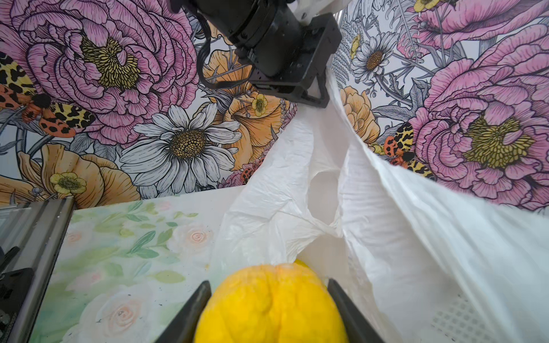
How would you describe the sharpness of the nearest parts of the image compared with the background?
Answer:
The nearest parts appear somewhat soft, while the background is fairly sharp.
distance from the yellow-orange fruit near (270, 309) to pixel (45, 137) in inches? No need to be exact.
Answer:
24 in
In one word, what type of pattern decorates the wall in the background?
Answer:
Floral
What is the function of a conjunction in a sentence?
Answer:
A conjunction joins words, phrases or clauses together.
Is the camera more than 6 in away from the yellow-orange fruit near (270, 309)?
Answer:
no
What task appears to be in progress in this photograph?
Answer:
Placing a yellow item into a bag
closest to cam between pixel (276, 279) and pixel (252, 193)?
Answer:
pixel (276, 279)
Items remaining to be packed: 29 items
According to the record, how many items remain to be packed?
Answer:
29 items
